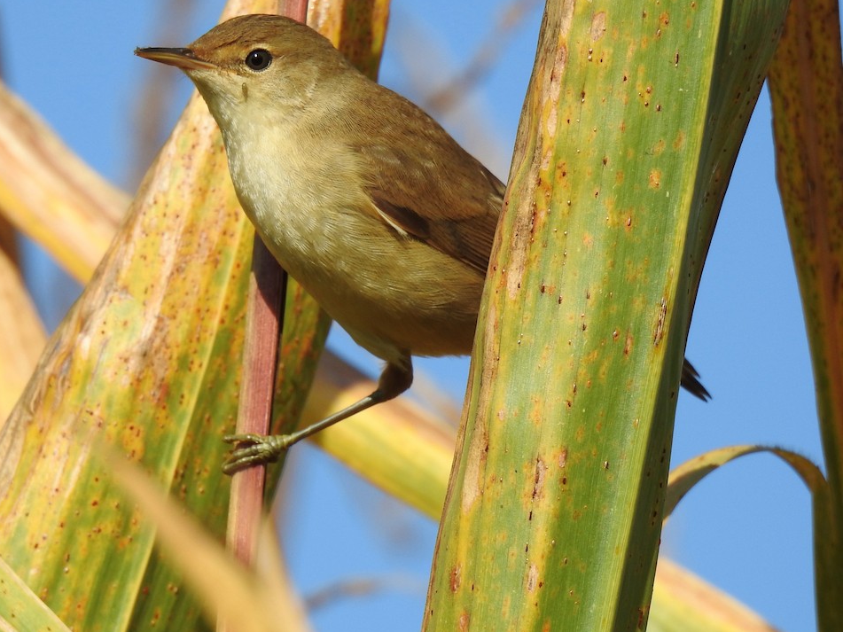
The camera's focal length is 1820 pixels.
- the bird at 348,198 depth (from camera): 32.9cm.
